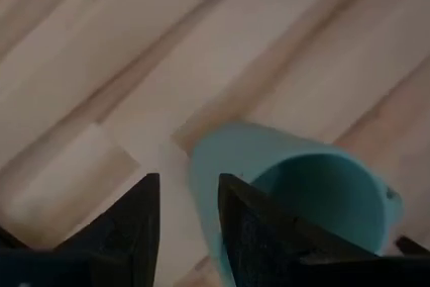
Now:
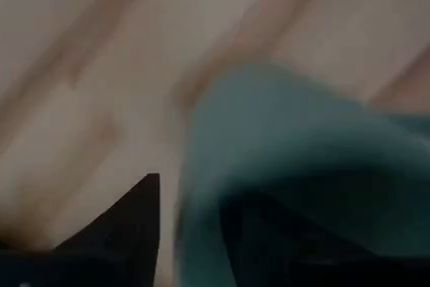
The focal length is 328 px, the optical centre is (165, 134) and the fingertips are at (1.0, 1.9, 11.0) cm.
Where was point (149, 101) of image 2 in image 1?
[159, 144]
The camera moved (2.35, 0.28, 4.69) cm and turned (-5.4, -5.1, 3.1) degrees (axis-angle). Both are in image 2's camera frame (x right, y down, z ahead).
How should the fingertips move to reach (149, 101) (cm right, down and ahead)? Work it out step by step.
In image 1: (159, 144)
Lens distortion: small
Corrected for the turn = (159, 144) rotated by (5.4, 5.1, -3.1) degrees = (188, 113)
Disparity in x = 188 - 149 = 39 px
Pixels from centre = 188 - 165 = 23 px
Depth = (focal length * move right - pixels from centre * move ahead) / disparity = (328 * 2.35 - 23 * 4.69) / 39 = (770.8 - 107.87) / 39 = 662.93 / 39 = 17.0 cm
Right of the camera = (x - centre x) * depth / focal length = (149 - 165) * 17.0 / 328 = -0.8 cm
Down from the camera = (y - centre y) * depth / focal length = (101 - 134) * 17.0 / 328 = -1.7 cm
Offset = (right, down, depth) - fingertips = (-0.8, -1.7, 17.0) - (1.0, 1.9, 11.0) = (-1.8, -3.6, 6.0) cm
Between the fingers? no
